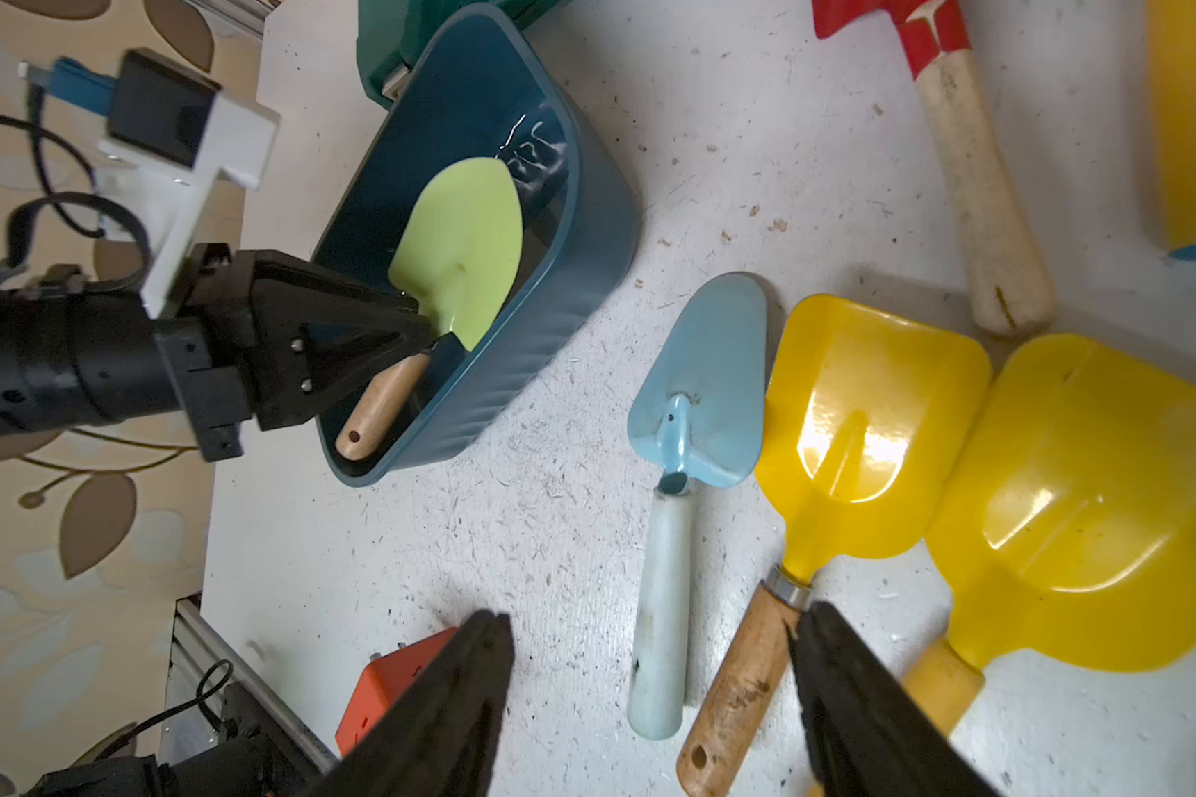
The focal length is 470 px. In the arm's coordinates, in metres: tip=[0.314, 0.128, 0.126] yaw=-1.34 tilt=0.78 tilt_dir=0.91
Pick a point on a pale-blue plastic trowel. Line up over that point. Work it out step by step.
Pale-blue plastic trowel: at (698, 410)
Spot straight below the gripper: (789, 534)
Offset right in the image ~ -0.032 m
Offset up in the image ~ 0.048 m
Image right, in the arm's axes = (cos(yaw), sin(yaw)) = (cos(-1.34), sin(-1.34)) = (0.229, -0.973)
Image up, in the arm's axes = (-sin(yaw), cos(yaw)) = (0.973, 0.229)
Move = offset right * image right + offset up * image up = -0.032 * (0.229, -0.973) + 0.048 * (0.973, 0.229) = (0.039, 0.042) m
Goal = tip + move = (0.314, 0.128) + (0.039, 0.042) = (0.353, 0.170) m
Length of the move = sqrt(0.039**2 + 0.042**2) = 0.057 m
Lined up to begin with (within 0.02 m)? 0.057 >= 0.02, so no
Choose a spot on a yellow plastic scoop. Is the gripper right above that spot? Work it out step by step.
Yellow plastic scoop: at (1115, 526)
Spot straight below the gripper: (789, 534)
Offset right in the image ~ 0.095 m
Offset up in the image ~ 0.014 m
Image right, in the arm's axes = (cos(yaw), sin(yaw)) = (cos(-1.34), sin(-1.34)) = (0.229, -0.973)
Image up, in the arm's axes = (-sin(yaw), cos(yaw)) = (0.973, 0.229)
Move = offset right * image right + offset up * image up = 0.095 * (0.229, -0.973) + 0.014 * (0.973, 0.229) = (0.035, -0.089) m
Goal = tip + move = (0.314, 0.128) + (0.035, -0.089) = (0.349, 0.039) m
Length of the move = sqrt(0.035**2 + (-0.089)**2) = 0.096 m
Lined up (within 0.02 m)? 0.096 >= 0.02, so no
